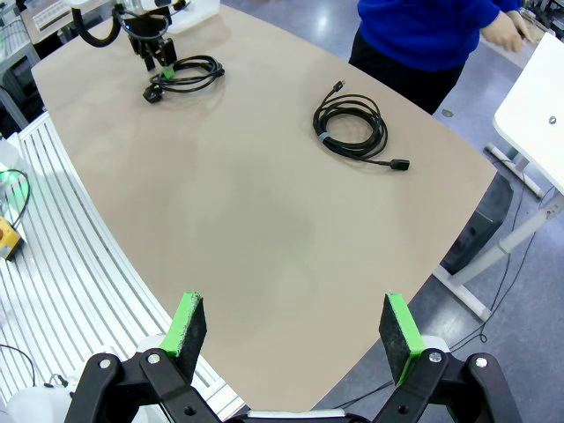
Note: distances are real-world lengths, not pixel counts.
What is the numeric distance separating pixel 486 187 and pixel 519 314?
1146 mm

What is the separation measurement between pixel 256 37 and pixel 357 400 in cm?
126.8

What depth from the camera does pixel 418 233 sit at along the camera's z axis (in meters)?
0.462

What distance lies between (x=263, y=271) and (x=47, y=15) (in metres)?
2.006

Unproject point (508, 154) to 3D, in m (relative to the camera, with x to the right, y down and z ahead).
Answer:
(1.412, -0.399, 1.630)

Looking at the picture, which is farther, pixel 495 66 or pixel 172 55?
pixel 495 66

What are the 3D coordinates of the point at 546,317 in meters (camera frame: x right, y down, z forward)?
(1.329, 0.503, 1.162)

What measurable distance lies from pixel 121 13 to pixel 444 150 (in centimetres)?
66.9

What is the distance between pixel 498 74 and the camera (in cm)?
210.2

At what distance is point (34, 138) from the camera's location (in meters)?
0.772

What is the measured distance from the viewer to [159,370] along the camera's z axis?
8.6 centimetres

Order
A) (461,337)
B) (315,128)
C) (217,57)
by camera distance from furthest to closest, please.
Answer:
(461,337), (217,57), (315,128)

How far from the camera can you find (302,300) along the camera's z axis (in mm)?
418

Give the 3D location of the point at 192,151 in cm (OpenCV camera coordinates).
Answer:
(-15.9, -11.7, 53.4)

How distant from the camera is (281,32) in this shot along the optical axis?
0.716 meters

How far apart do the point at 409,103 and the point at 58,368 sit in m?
0.908

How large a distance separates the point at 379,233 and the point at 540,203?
174.9 centimetres

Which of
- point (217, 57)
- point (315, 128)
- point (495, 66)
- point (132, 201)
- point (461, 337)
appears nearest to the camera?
point (132, 201)

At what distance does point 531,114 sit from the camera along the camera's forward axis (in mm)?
624

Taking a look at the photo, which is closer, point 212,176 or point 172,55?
point 212,176

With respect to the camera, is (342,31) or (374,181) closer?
(374,181)

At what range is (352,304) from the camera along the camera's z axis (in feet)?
1.359

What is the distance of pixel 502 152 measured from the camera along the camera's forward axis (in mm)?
1663
